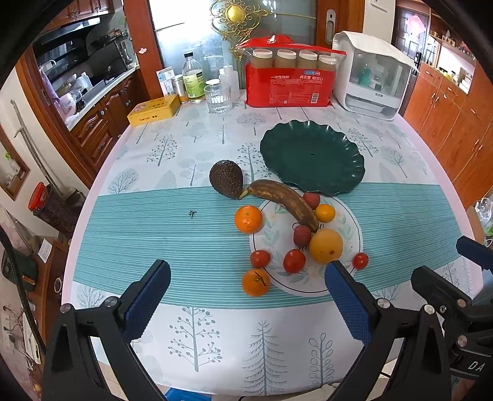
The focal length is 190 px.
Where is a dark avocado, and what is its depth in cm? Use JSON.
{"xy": [226, 174], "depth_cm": 32.0}
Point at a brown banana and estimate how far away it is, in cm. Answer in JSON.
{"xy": [269, 190], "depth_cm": 32.8}
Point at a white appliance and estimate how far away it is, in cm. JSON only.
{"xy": [372, 78], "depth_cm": 41.4}
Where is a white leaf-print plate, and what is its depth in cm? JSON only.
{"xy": [274, 237], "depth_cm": 31.2}
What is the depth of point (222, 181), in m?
0.32
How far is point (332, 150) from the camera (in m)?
0.41
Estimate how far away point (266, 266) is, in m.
0.29
